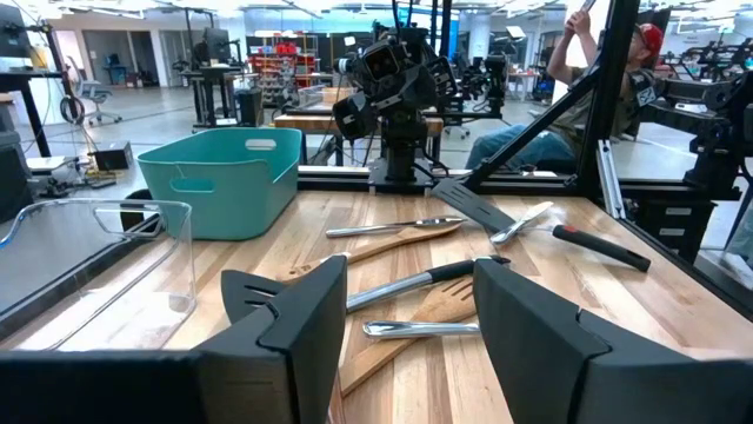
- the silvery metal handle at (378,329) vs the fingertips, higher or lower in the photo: Lower.
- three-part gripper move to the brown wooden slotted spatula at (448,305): Right by 6 cm, then down by 17 cm, then forward by 24 cm.
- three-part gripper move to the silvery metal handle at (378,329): Left by 1 cm, then down by 16 cm, then forward by 20 cm.
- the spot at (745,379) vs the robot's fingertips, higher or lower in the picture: Lower.
